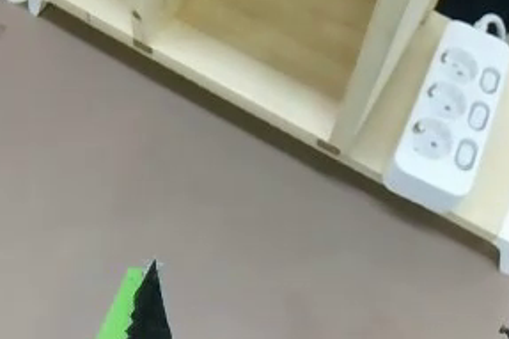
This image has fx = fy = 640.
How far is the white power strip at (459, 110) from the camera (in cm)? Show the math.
Actual size ~ 7.0 cm
Endpoints: (419, 93), (492, 124)
Size in pixels = sqrt((492 - 419)**2 + (124 - 93)**2) = 79 px
Depth = focal length * actual size / size in pixels = 640 * 7.0 / 79 = 56.7 cm
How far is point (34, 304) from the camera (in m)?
0.494
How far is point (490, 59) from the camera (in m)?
0.584
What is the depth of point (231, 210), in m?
0.566
